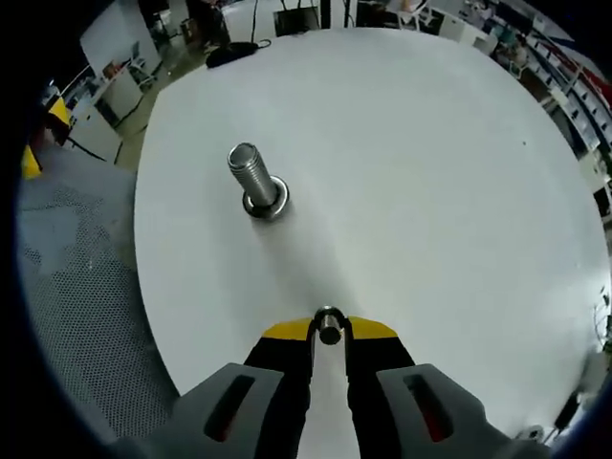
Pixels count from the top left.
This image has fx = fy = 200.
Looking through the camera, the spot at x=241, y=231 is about 15.8cm away.
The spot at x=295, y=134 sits 18.9cm from the camera.
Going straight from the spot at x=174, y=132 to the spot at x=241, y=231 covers 20.6cm.
